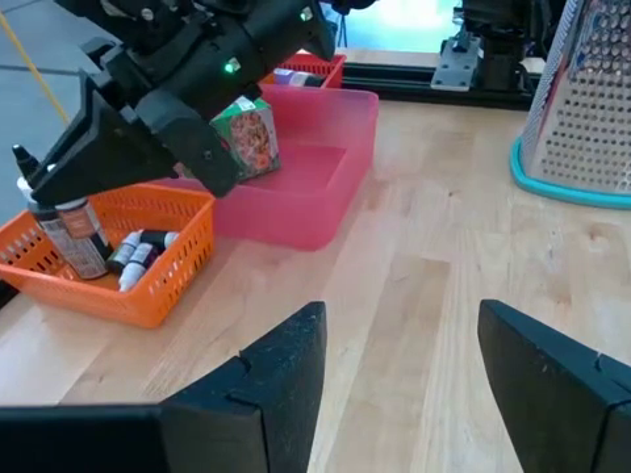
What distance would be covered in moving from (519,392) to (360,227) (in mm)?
314

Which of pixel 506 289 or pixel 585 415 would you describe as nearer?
pixel 585 415

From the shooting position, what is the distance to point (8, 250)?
36.1cm

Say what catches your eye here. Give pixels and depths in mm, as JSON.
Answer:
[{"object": "orange basket", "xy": [134, 256], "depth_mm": 369}]

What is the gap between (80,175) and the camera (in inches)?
10.41

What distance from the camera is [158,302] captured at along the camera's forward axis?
326 mm

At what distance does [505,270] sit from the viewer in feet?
1.085

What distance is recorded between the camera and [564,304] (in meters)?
0.299

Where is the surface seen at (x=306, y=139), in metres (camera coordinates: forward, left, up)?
(0.513, 0.009, 0.115)

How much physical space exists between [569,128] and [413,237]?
0.171 m

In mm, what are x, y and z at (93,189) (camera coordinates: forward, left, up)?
(273, 133, 28)

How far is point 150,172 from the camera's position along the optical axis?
275mm

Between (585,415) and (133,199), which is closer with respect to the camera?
(585,415)

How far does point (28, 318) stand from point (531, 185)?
17.81 inches

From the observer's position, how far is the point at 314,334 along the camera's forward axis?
0.087 m

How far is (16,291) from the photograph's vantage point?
0.385m

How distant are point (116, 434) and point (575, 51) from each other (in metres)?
0.410

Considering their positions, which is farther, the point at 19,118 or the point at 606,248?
the point at 19,118
